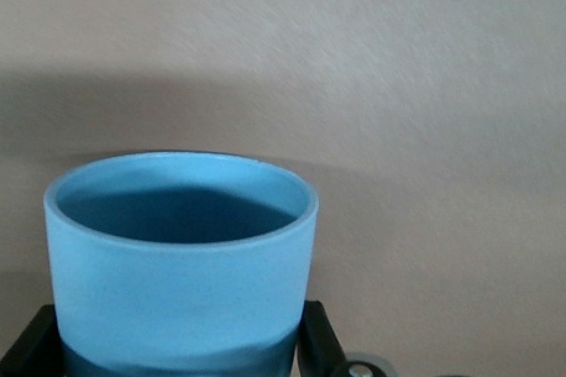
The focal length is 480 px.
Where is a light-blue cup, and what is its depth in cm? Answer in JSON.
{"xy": [179, 251], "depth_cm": 10.7}
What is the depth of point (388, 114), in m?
0.172
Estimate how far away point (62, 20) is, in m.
0.168
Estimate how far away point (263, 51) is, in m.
0.169
